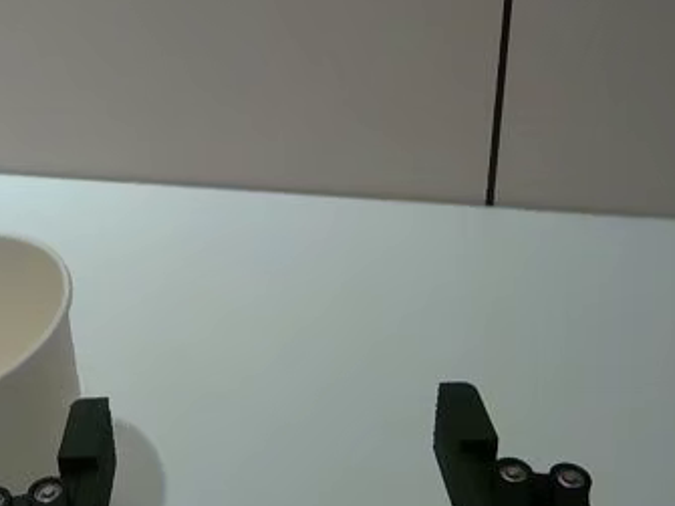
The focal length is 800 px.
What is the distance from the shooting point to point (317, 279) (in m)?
0.44

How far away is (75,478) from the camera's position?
0.15 m

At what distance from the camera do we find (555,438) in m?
0.36

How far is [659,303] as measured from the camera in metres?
0.42

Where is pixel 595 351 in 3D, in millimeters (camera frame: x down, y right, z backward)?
(46, 121, -395)

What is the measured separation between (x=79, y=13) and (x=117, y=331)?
191 millimetres

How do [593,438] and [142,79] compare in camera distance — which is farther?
[142,79]

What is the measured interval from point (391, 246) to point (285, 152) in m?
0.09

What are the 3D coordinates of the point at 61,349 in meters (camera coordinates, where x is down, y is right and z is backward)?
(0.032, -0.090, -0.255)

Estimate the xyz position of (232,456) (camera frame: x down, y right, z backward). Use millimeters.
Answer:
(87, -46, -348)

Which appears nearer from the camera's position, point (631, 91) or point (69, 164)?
point (631, 91)

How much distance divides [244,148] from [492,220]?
0.15 metres

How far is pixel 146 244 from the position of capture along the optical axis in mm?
462

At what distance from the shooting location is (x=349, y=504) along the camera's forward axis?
331 mm

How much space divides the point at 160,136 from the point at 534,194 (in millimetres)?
231

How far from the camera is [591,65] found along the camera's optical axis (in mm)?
423

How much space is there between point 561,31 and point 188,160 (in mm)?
234

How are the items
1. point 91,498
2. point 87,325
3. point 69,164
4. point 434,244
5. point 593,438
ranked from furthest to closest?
1. point 69,164
2. point 434,244
3. point 87,325
4. point 593,438
5. point 91,498

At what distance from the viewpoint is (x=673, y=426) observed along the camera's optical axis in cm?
36.2

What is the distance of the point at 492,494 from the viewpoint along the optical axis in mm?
157

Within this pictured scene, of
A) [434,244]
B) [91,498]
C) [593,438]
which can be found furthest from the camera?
[434,244]

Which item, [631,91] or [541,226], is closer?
[631,91]

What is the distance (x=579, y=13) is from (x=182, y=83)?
22.5 cm
